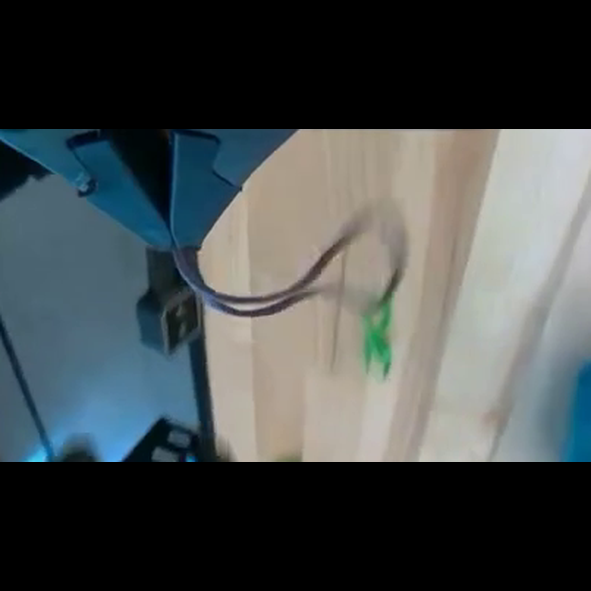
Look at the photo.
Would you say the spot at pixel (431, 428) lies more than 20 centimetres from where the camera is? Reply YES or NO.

YES.

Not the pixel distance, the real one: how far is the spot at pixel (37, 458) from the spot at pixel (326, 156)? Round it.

310 centimetres.

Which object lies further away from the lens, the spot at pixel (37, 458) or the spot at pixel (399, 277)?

The spot at pixel (37, 458).

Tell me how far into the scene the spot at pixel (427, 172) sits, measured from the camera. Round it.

27 centimetres.

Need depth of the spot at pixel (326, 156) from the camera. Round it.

29 centimetres.

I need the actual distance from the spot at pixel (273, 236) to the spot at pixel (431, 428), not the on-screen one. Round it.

18 centimetres.

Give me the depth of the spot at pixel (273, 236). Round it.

33 centimetres.

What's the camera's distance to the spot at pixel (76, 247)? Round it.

159 centimetres.

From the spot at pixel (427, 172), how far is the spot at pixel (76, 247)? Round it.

157 centimetres.

